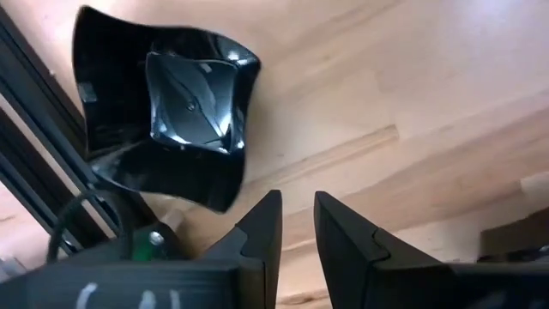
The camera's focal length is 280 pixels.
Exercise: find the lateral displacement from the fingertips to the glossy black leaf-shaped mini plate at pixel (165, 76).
Measured left/right from the fingertips, the glossy black leaf-shaped mini plate sits 7.4 centimeters left.
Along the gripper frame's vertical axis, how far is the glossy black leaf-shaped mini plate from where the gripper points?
The vertical component of the glossy black leaf-shaped mini plate's offset from the gripper axis, in the wrist image, is 4.4 centimeters up.
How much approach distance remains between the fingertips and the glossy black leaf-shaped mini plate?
The remaining forward travel before the fingers are even with the glossy black leaf-shaped mini plate is 6.9 centimeters.
